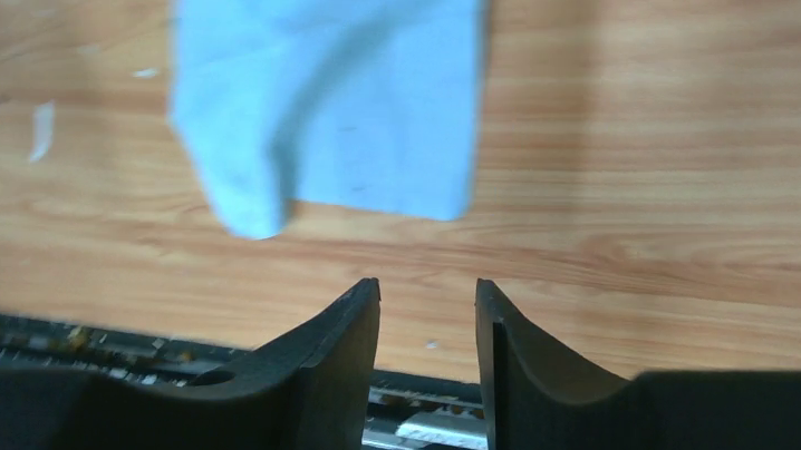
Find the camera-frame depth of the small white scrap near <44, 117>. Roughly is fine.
21 centimetres
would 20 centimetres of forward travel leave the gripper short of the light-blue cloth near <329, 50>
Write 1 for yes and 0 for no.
0
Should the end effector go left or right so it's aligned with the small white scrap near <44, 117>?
left
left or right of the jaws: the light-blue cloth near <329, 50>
left
